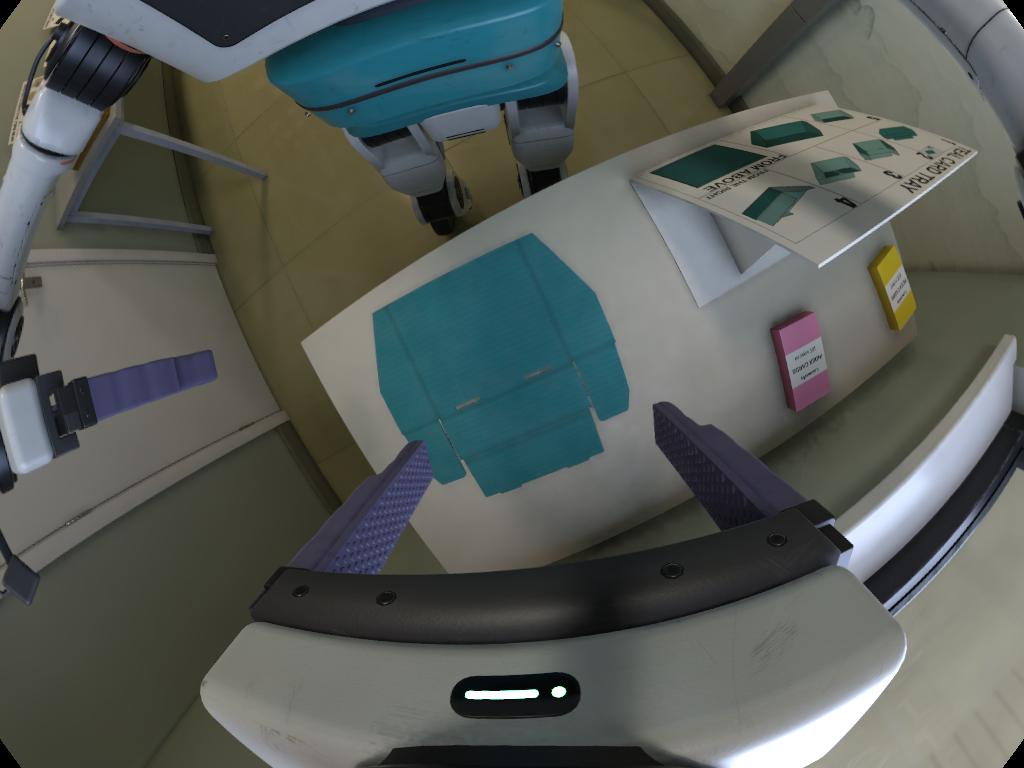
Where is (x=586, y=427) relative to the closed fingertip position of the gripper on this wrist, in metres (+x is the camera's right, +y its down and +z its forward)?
(0.084, 0.026, 0.289)

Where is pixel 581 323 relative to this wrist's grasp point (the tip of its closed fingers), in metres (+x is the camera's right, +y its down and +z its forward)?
(0.072, -0.109, 0.261)

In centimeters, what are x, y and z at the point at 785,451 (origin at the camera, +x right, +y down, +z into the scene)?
(45.3, 11.2, 50.1)

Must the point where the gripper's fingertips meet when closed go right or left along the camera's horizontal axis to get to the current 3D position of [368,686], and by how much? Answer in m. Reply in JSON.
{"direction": "left", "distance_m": 0.039}

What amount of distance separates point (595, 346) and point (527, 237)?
0.536ft

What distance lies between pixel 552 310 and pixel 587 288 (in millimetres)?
53

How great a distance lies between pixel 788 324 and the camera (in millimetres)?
425

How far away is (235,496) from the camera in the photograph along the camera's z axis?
1016mm

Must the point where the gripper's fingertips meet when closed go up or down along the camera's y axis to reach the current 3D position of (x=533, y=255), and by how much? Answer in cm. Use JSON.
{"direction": "up", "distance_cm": 19.4}

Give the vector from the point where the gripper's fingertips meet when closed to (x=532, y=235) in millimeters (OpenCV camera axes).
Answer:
(10, -219, 241)

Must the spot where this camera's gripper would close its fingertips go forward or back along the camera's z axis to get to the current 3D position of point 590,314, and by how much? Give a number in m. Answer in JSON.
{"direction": "forward", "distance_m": 0.257}

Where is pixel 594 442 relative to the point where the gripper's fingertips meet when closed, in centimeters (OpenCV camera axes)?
(9.7, 4.7, 29.3)

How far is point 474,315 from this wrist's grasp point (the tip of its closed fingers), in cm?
30.0

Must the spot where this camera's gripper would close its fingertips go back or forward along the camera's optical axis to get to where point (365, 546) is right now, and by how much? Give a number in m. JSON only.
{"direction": "back", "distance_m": 0.082}

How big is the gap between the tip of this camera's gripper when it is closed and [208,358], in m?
0.253

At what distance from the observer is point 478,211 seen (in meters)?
1.238

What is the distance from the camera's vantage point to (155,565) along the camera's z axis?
1.992ft

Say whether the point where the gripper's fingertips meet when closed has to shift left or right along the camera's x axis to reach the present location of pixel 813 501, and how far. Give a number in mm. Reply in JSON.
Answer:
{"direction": "right", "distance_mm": 68}

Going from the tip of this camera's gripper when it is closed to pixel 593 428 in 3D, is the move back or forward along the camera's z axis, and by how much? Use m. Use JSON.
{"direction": "forward", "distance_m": 0.289}
